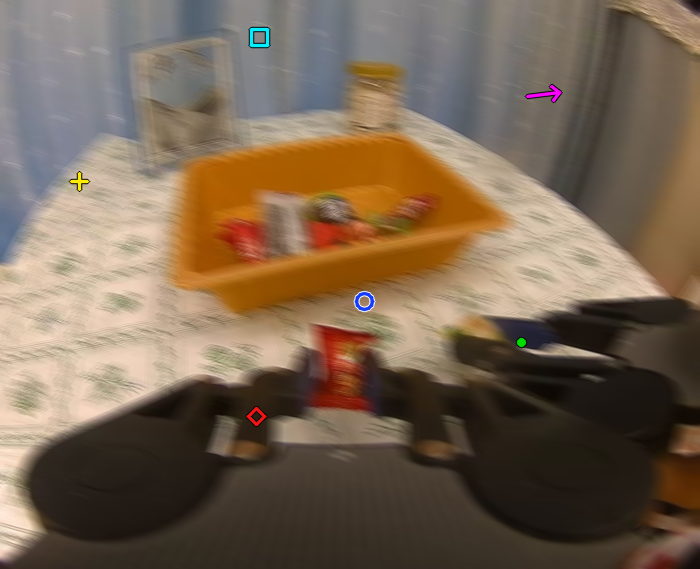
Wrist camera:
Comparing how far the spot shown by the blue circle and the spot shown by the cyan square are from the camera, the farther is the spot shown by the cyan square.
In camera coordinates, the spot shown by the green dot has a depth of 18.0 cm.
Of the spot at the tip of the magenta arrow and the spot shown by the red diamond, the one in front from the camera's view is the spot shown by the red diamond.
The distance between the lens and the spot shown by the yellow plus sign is 43.7 cm.
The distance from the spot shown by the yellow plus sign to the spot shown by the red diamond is 62.3 cm.
